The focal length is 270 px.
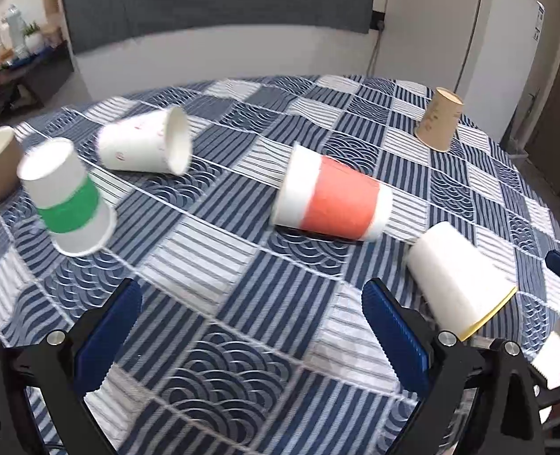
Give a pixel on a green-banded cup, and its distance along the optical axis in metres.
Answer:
(69, 199), 0.166 metres

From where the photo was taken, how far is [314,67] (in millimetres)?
971

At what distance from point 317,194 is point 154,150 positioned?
0.505 feet

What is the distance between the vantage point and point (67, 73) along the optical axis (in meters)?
0.608

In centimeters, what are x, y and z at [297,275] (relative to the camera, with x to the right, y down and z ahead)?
(1.5, 3.9, 22.2)

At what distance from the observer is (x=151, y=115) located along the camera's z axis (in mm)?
228

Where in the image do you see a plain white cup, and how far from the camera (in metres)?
[145, 144], 0.226 metres

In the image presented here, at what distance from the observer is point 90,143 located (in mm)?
300

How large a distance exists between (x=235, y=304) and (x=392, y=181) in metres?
0.230

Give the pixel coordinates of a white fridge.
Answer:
(451, 4)

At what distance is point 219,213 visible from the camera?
0.825 ft

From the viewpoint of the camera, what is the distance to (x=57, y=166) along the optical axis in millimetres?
146

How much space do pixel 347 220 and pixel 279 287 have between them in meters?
0.075

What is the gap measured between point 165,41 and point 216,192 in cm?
80.9

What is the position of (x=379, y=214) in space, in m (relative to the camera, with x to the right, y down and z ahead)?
(0.080, -0.009, 0.210)

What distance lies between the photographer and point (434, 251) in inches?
7.64

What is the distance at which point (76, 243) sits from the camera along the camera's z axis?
192mm

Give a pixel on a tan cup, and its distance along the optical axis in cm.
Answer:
(440, 119), 33.9 cm

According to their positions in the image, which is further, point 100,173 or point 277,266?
point 100,173

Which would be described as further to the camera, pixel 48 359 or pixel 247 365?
pixel 247 365

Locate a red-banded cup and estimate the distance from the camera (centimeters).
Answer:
(333, 195), 20.3 centimeters

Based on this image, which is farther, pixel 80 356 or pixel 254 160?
pixel 254 160
